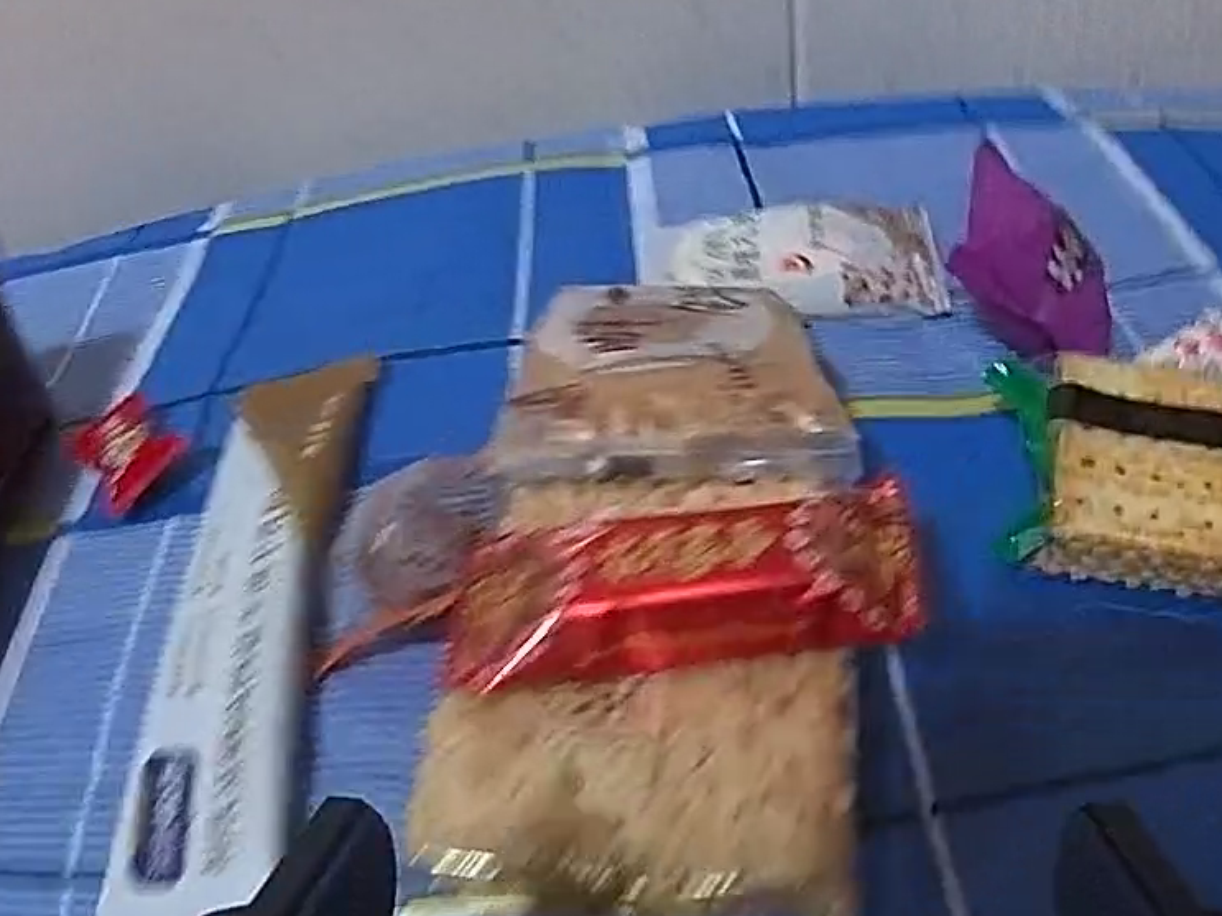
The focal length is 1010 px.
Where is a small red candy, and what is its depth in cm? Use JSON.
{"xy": [129, 453], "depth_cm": 24.1}
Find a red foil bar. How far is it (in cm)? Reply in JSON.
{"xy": [696, 601], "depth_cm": 16.6}
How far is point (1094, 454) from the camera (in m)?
0.21
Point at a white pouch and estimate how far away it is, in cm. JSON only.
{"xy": [811, 255], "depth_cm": 28.5}
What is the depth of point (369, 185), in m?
0.37
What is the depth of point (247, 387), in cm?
27.3
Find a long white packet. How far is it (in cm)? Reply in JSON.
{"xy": [236, 683], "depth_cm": 19.0}
